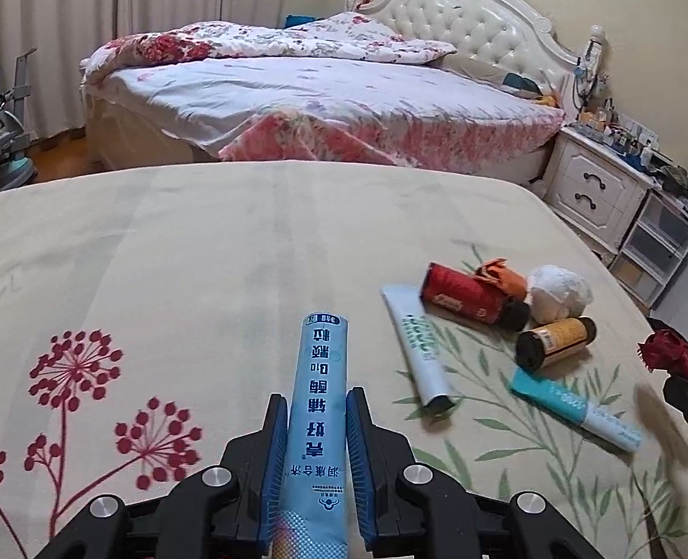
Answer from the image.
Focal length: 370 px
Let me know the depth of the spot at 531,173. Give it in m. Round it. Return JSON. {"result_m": 1.5}
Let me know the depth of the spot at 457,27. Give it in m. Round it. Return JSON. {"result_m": 1.9}
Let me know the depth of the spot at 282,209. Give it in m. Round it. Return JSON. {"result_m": 0.3}
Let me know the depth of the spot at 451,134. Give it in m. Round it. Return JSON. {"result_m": 0.9}
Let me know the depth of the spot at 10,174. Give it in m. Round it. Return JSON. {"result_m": 1.4}
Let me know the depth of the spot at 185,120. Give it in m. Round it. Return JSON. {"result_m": 0.6}
